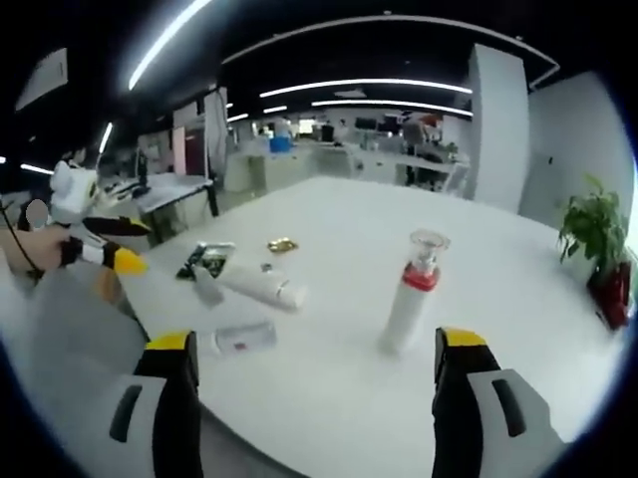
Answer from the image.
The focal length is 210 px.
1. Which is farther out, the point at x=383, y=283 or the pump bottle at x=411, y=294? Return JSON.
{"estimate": "point at x=383, y=283"}
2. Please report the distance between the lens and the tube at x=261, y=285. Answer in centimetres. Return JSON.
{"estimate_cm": 38.2}
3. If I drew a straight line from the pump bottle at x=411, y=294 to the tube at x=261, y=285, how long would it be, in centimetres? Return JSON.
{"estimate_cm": 27.3}
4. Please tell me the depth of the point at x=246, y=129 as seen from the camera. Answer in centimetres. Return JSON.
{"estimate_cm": 456.1}
